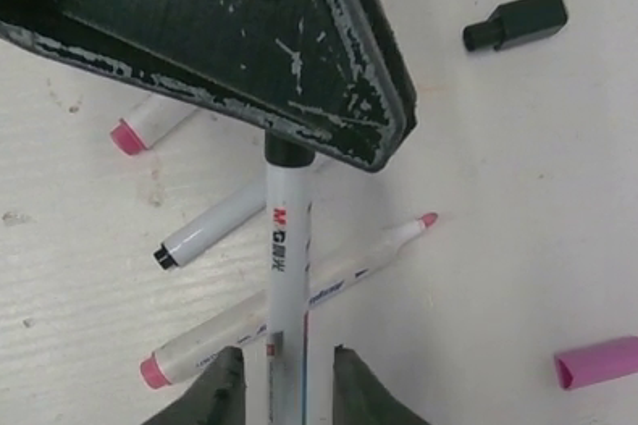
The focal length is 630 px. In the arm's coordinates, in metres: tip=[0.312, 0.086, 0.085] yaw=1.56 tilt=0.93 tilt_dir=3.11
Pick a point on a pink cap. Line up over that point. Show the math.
Pink cap: at (608, 361)
Where the gripper would land: (290, 363)
Error right in the picture ≈ 0.108 m
Error up in the picture ≈ -0.004 m
Picture right, in the arm's axes = (cos(yaw), sin(yaw)) = (cos(1.56), sin(1.56)) = (0.011, 1.000)
Picture up, in the arm's axes = (-sin(yaw), cos(yaw)) = (-1.000, 0.011)
Move = error right × picture right + error up × picture up = 0.108 × (0.011, 1.000) + (-0.004) × (-1.000, 0.011) = (0.005, 0.108) m
Target = tip + move = (0.312, 0.086) + (0.005, 0.108) = (0.317, 0.194) m
Distance to move = √(0.005² + 0.108²) = 0.108 m
Already lined up (within 0.02 m)? 0.108 ≥ 0.02, so no
